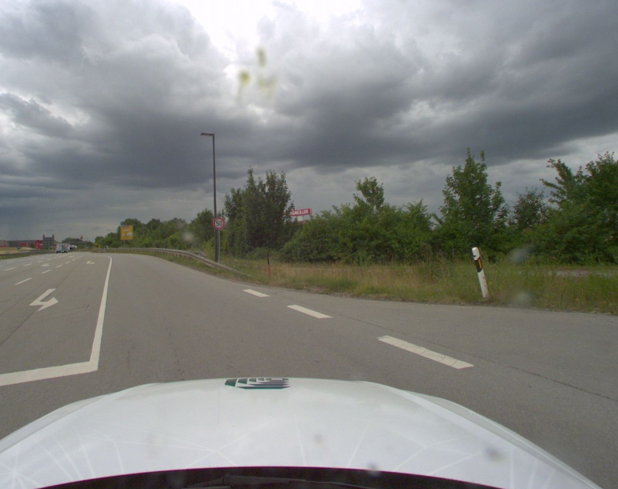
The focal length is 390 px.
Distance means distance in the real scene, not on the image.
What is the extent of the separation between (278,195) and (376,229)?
8442 millimetres

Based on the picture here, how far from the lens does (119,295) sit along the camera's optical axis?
411 inches

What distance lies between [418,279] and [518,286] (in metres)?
2.26

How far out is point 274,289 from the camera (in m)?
10.8

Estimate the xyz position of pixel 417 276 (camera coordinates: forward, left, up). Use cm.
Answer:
(1086, -277, -83)

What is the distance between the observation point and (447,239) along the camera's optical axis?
1892 cm

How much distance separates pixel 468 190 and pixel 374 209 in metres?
4.23

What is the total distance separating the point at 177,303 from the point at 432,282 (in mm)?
6624

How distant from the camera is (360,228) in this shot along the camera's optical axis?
1979 cm

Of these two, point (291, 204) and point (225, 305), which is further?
point (291, 204)

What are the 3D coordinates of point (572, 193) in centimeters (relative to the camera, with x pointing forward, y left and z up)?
(1896, -1130, 227)

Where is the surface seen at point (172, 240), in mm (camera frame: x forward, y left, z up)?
(51650, 18984, 578)

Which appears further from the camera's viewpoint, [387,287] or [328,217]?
[328,217]

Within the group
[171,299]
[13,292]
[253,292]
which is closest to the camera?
[171,299]

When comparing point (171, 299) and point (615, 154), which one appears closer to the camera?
point (171, 299)

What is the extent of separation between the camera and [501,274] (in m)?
8.72

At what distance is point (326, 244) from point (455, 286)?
1140 cm

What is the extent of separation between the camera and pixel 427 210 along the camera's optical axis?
2018 cm

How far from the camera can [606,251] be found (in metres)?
17.0

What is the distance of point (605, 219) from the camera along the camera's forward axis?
17.3m

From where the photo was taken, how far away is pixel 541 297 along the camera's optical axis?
8.42 meters

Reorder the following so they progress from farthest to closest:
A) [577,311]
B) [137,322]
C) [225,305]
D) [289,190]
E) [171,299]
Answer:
[289,190] > [171,299] > [225,305] > [577,311] > [137,322]

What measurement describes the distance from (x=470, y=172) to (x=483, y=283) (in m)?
12.4
